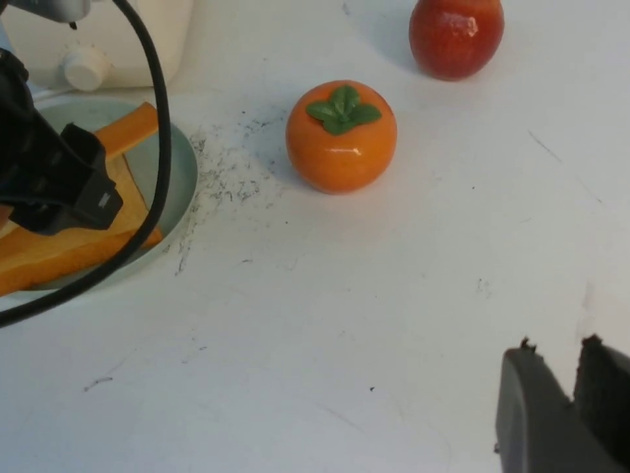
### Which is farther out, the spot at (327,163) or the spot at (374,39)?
the spot at (374,39)

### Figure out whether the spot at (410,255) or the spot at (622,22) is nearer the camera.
the spot at (410,255)

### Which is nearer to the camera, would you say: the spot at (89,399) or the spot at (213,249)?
the spot at (89,399)

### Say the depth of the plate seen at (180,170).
47.4 centimeters

